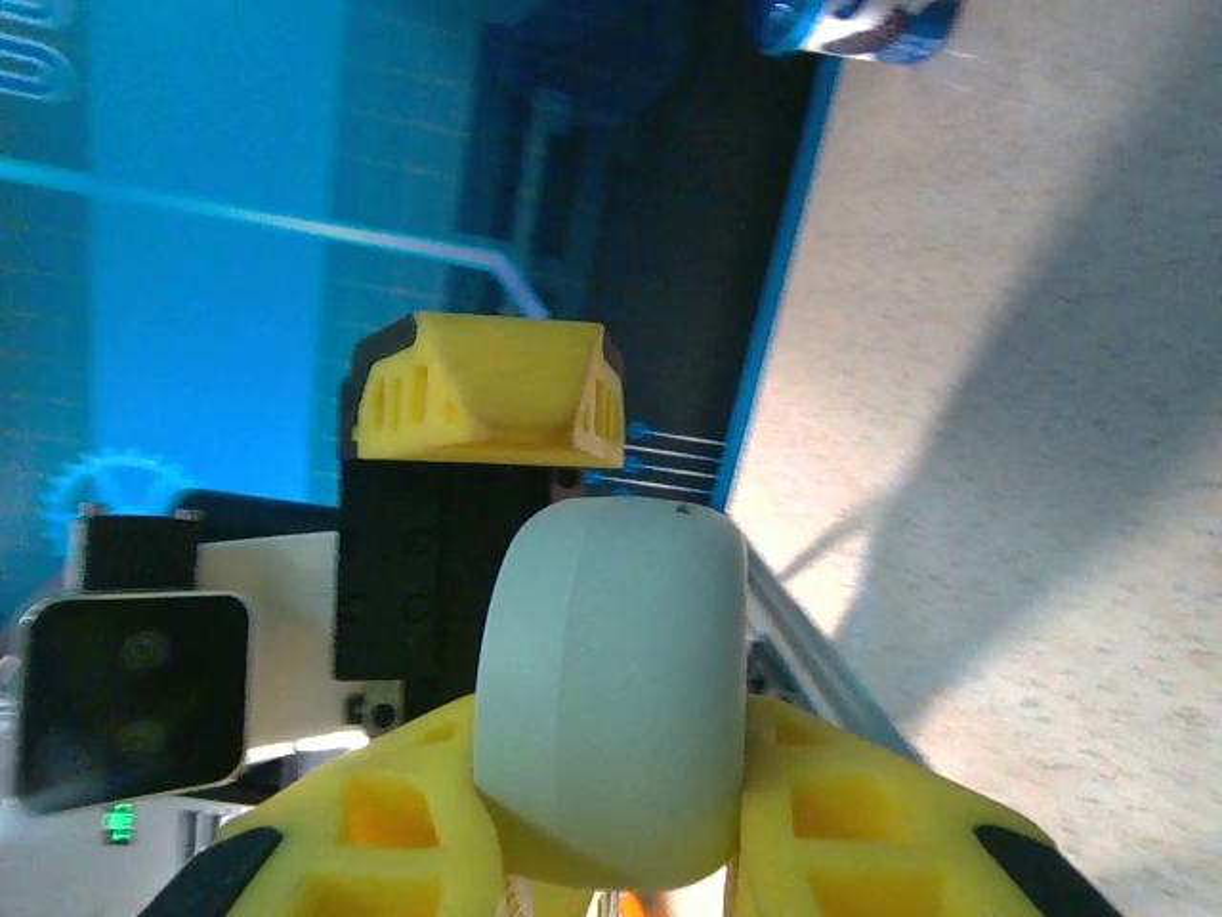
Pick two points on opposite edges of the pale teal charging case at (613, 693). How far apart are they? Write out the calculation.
Real size ≈ 2.6 cm
Endpoints: (476, 693), (745, 693)
Size in pixels = 745 - 476 = 269 px
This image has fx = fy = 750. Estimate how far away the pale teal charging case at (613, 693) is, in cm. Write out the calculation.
Depth = focal length · real size / size in pixels = 750 · 2.6 / 269 = 7.2 cm
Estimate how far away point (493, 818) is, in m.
0.070
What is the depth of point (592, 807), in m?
0.068
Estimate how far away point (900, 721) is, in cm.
41.2
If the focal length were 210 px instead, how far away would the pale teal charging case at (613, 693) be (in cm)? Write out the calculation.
Depth = focal length · real size / size in pixels = 210 · 2.6 / 269 = 2.0 cm
